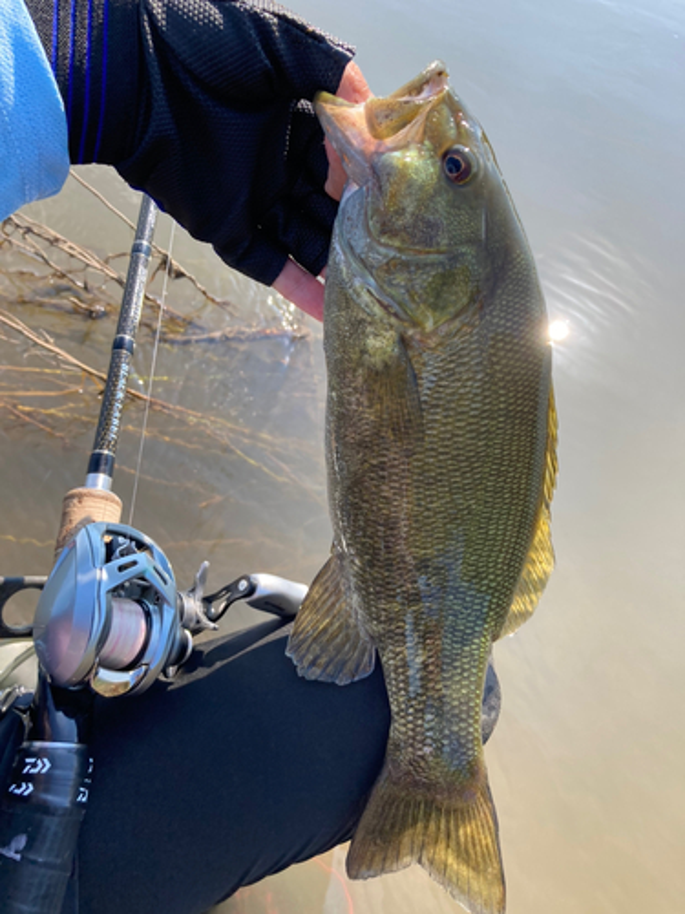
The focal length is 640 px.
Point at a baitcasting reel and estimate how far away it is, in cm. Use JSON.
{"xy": [110, 613], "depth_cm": 27.2}
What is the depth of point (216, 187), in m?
0.350
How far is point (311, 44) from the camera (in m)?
0.307
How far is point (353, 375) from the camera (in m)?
0.307
